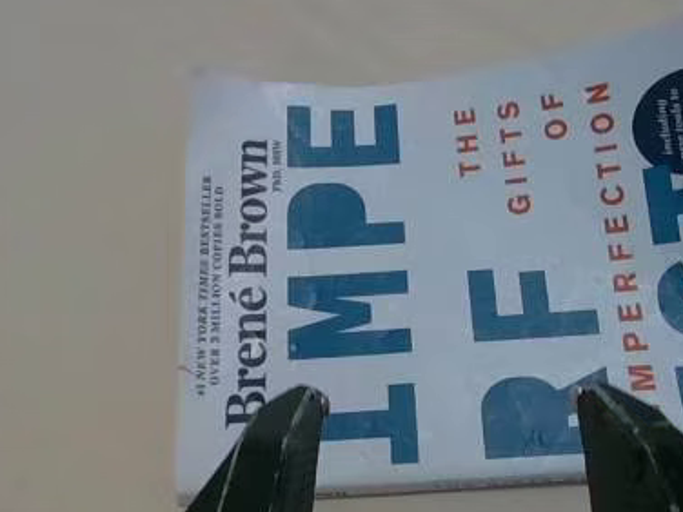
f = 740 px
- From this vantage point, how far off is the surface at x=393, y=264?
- Roughly 0.245 m.
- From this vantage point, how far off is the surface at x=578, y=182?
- Roughly 0.251 m.
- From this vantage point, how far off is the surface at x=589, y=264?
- Roughly 0.237 m.
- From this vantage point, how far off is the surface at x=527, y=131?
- Roughly 0.264 m.
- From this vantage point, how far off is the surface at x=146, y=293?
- Roughly 0.275 m.
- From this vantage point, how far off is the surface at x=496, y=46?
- Roughly 0.357 m.
